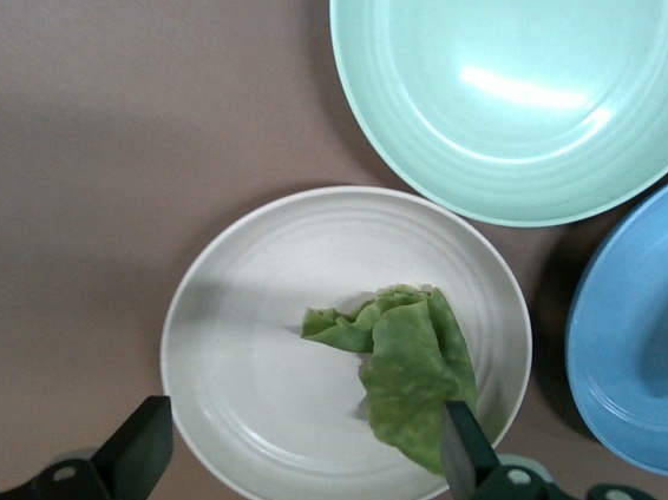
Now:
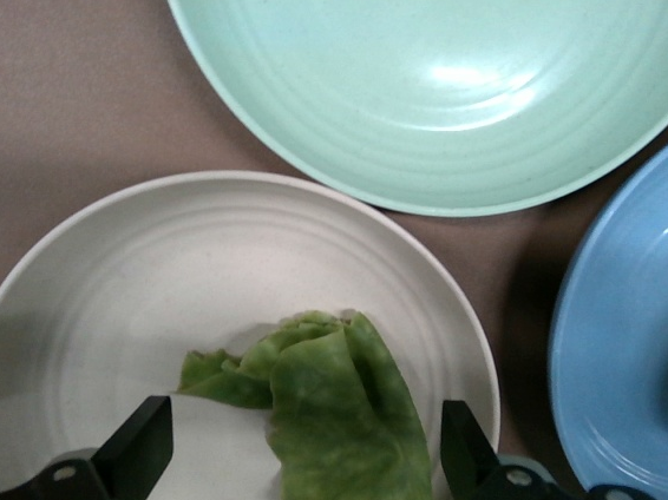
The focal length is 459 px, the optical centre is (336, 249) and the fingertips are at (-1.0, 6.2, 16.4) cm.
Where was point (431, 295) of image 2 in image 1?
[489, 278]
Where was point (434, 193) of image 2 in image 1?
[500, 208]
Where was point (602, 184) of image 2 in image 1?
[616, 209]
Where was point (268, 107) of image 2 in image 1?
[390, 140]
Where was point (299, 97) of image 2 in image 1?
[409, 131]
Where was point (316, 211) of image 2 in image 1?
[414, 215]
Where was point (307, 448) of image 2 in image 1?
[391, 381]
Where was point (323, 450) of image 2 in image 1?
[402, 383]
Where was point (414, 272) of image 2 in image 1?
[479, 262]
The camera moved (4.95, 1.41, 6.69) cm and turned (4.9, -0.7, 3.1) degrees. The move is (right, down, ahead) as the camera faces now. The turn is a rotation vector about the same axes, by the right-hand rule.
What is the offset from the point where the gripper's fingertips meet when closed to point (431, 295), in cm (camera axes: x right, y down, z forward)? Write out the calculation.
In image 1: (489, 278)
Lens distortion: small
With the camera's turn undone = (489, 278) rotated by (-4.9, 0.7, -3.1) degrees = (499, 309)
Disparity in x = 499 - 431 = 68 px
Pixels from centre = 499 - 336 = 163 px
Depth = (focal length * move right - pixels from centre * move ahead) / disparity = (459 * 4.95 - 163 * 6.69) / 68 = (2272.05 - 1090.47) / 68 = 1181.58 / 68 = 17.4 cm
Right of the camera = (x - centre x) * depth / focal length = (431 - 336) * 17.4 / 459 = 3.6 cm
Down from the camera = (y - centre y) * depth / focal length = (295 - 249) * 17.4 / 459 = 1.7 cm
From the fingertips = (right, down, depth) - fingertips = (3.6, 1.7, 17.4) - (-1.0, 6.2, 16.4) = (4.6, -4.5, 1.0) cm
Between the fingers? no
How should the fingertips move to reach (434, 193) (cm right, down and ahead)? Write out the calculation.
In image 1: (500, 208)
Lens distortion: small
With the camera's turn undone = (500, 208) rotated by (-4.9, 0.7, -3.1) degrees = (504, 238)
Disparity in x = 504 - 434 = 70 px
Pixels from centre = 504 - 336 = 168 px
Depth = (focal length * move right - pixels from centre * move ahead) / disparity = (459 * 4.95 - 168 * 6.69) / 70 = (2272.05 - 1123.92) / 70 = 1148.13 / 70 = 16.4 cm
Right of the camera = (x - centre x) * depth / focal length = (434 - 336) * 16.4 / 459 = 3.5 cm
Down from the camera = (y - centre y) * depth / focal length = (193 - 249) * 16.4 / 459 = -2.0 cm
From the fingertips = (right, down, depth) - fingertips = (3.5, -2.0, 16.4) - (-1.0, 6.2, 16.4) = (4.5, -8.2, 0.0) cm
Between the fingers? no
